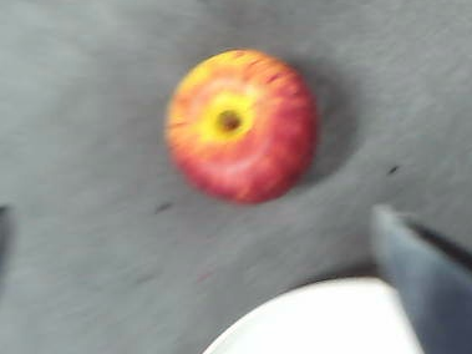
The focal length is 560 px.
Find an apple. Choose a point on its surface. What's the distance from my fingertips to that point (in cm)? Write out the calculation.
Where the fingertips would meet: at (206, 221), depth ~ 13.4 cm
Apple: at (242, 117), depth ~ 24.2 cm
Forward = object depth - fingertip depth = 24.2 - 13.4 = 10.8 cm
Right of the fingertips ~ 1.5 cm
Down from the fingertips ~ -2.4 cm
Straight-line distance = sqrt(forward**2 + right**2 + down**2) = sqrt(10.8**2 + 1.5**2 + (-2.4)**2) = 11.2 cm
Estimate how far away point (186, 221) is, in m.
0.30
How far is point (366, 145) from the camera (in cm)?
28.6
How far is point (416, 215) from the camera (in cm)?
27.3
